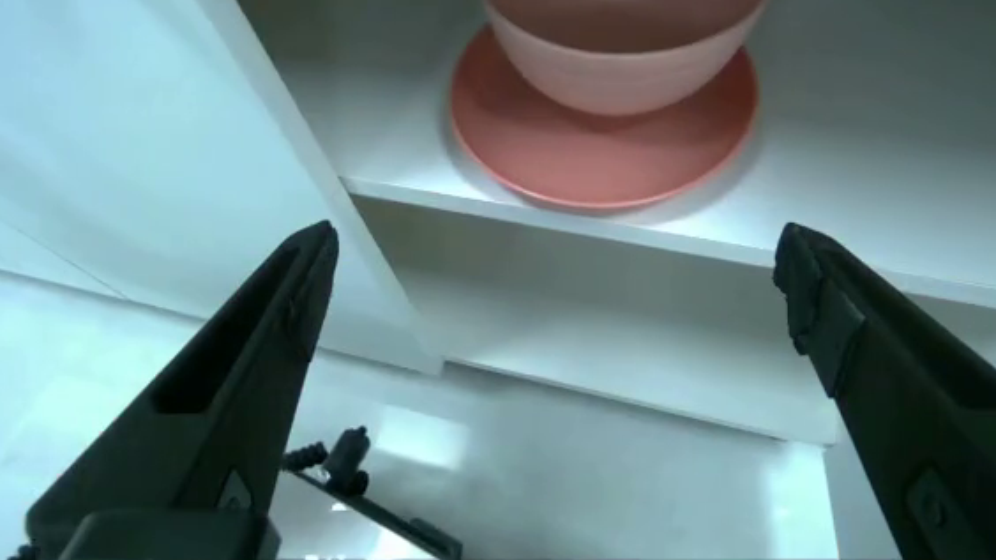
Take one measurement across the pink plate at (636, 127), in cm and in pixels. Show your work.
Real size ≈ 15.5 cm
Opposite edges: (453, 112), (745, 136)
Size in the image = √((745 − 453)² + (136 − 112)²) = 293 px
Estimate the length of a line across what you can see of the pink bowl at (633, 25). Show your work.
Real size ≈ 11.8 cm
Opposite edges: (491, 25), (753, 25)
Size in the image = 753 − 491 = 262 px
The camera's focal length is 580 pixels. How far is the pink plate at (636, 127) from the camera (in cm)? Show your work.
Depth = focal length × real size / size in the image = 580 × 15.5 / 293 = 30.7 cm
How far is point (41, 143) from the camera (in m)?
0.33
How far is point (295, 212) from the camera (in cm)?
33.6
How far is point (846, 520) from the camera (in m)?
0.46
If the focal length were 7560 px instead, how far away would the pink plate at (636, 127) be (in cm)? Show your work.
Depth = focal length × real size / size in the image = 7560 × 15.5 / 293 = 399.9 cm
